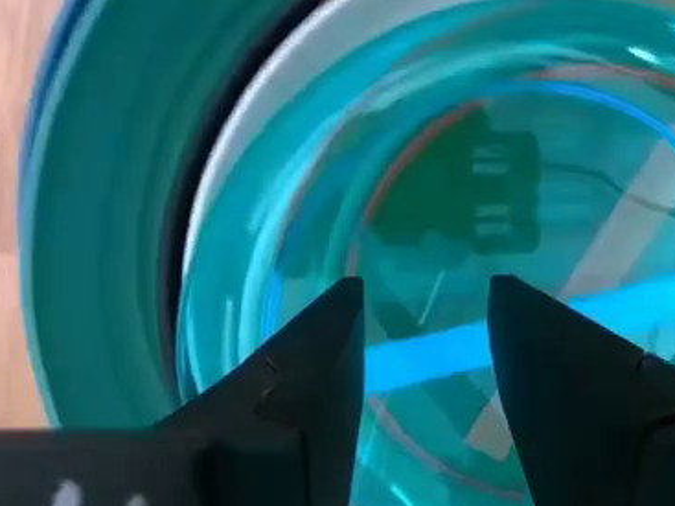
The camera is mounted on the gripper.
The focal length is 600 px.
sideways and vertical correction to aim the gripper at the translucent cyan plate at <552, 140>? A rough figure will do. Answer: Go 4 cm right and 2 cm up.
Camera-to-translucent cyan plate at <552, 140> range? A rough figure will do. Answer: Close to 15 cm.
